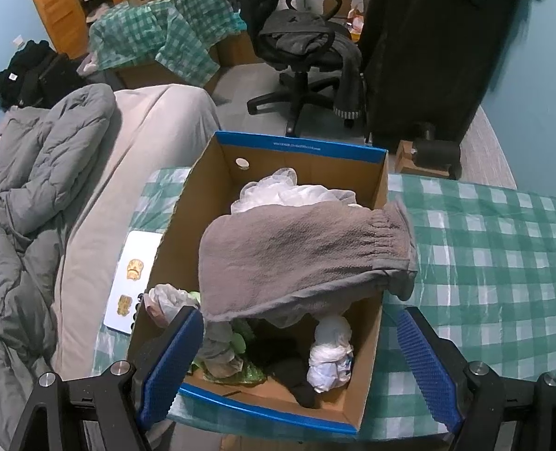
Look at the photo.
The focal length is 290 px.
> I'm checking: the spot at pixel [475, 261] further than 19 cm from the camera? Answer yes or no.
yes
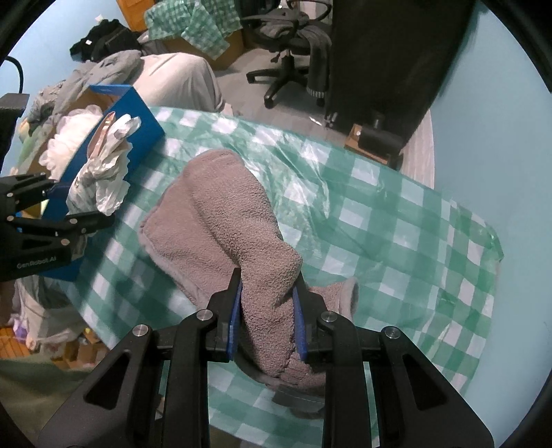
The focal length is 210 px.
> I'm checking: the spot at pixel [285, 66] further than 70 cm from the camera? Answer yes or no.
yes
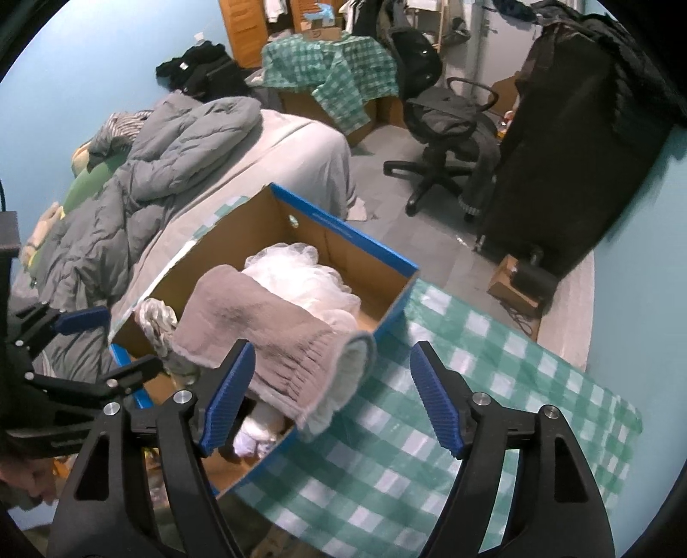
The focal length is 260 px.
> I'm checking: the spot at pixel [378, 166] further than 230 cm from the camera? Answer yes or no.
no
